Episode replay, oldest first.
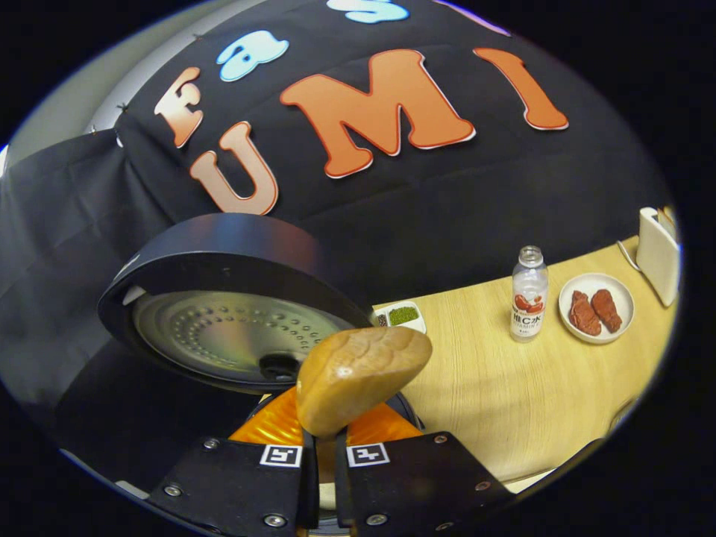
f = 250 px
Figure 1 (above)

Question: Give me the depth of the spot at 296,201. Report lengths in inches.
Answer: 22.4 inches

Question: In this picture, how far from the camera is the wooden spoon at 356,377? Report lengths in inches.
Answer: 2.7 inches

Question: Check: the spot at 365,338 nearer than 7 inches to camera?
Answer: yes

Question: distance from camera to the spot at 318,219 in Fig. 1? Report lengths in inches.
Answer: 23.1 inches

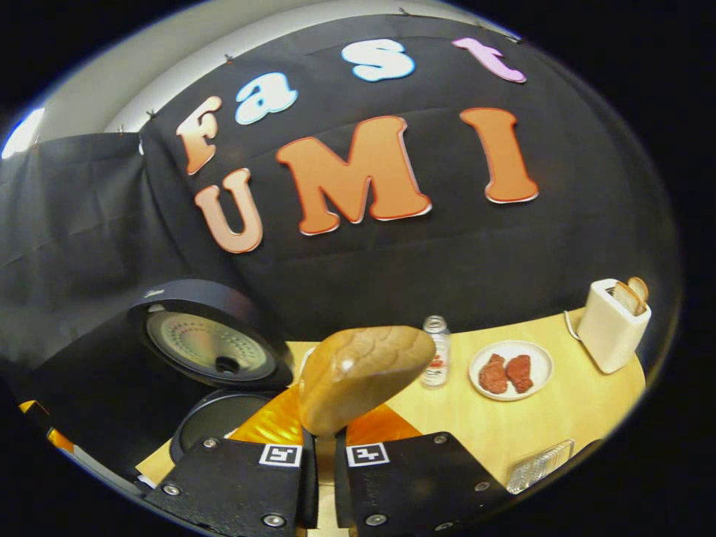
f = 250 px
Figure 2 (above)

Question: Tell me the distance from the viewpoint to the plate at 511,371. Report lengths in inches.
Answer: 14.9 inches

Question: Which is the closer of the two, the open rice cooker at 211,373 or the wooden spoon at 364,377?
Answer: the wooden spoon

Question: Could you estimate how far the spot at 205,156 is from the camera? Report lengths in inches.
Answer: 23.6 inches

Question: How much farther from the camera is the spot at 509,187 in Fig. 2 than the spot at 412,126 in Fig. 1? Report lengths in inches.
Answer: 2.7 inches

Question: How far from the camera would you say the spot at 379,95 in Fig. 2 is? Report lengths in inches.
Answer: 18.1 inches

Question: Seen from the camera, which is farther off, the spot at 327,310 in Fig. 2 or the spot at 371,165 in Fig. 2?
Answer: the spot at 327,310 in Fig. 2

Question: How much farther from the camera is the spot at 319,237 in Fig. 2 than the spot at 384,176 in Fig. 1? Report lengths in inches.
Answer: 6.3 inches

